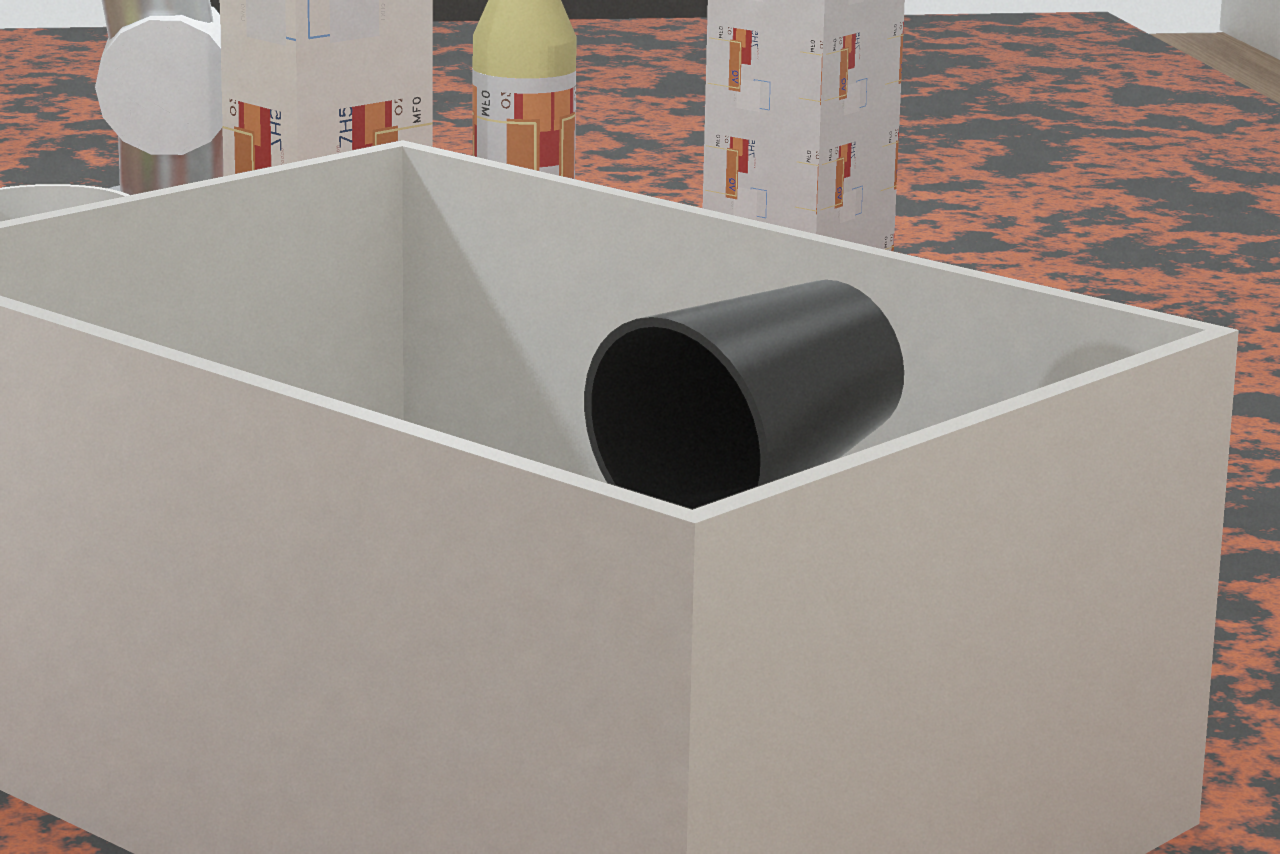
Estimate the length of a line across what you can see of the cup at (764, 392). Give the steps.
True span ≈ 10.1 cm
Edge pixels: (587, 430), (903, 363)
Span in the image = √((903 - 587)² + (430 - 363)²) = 323 px
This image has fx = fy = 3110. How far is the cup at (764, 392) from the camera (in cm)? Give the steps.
Depth = focal length · true span / span in the image = 3110 · 10.1 / 323 = 97.2 cm
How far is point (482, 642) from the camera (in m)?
0.859
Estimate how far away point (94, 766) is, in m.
0.998
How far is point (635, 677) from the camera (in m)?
0.821
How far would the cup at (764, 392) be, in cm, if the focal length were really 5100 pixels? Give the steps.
Depth = focal length · true span / span in the image = 5100 · 10.1 / 323 = 159.5 cm
